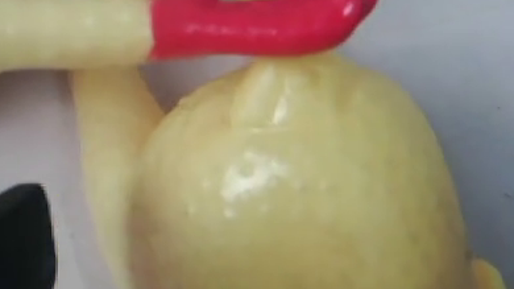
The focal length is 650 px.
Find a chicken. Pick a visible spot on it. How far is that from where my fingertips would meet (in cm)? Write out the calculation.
Where the fingertips would meet: pixel (319, 232), depth ~ 12.0 cm
Chicken: pixel (293, 263), depth ~ 13.0 cm
Ahead = object depth - fingertip depth = 13.0 - 12.0 = 1.0 cm
Right of the fingertips ~ -0.5 cm
Down from the fingertips ~ 0.9 cm
Straight-line distance = sqrt(ahead**2 + right**2 + down**2) = sqrt(1.0**2 + (-0.5)**2 + 0.9**2) = 1.4 cm
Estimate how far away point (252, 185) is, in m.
0.13
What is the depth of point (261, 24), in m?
0.13
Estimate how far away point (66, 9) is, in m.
0.12
